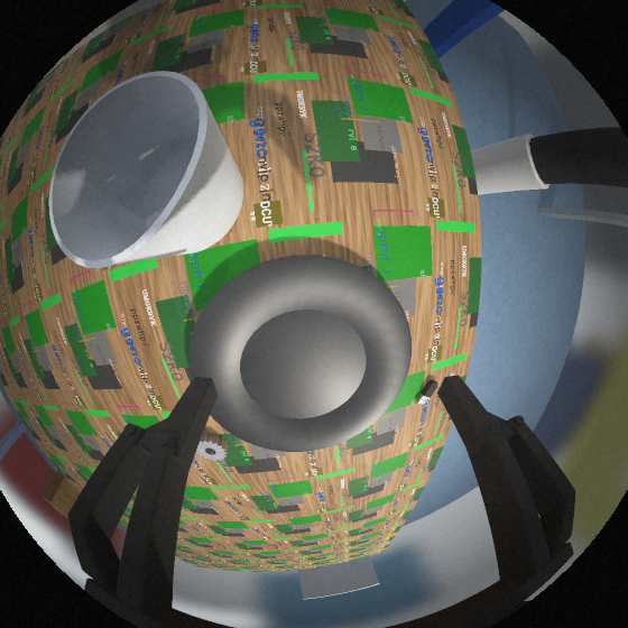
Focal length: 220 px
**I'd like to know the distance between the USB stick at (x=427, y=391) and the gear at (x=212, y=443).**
246 mm.

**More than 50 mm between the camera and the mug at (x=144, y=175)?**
Yep.

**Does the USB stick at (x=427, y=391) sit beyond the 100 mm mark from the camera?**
Yep.

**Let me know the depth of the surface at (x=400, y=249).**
179 mm.

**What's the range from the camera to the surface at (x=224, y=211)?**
114 mm.

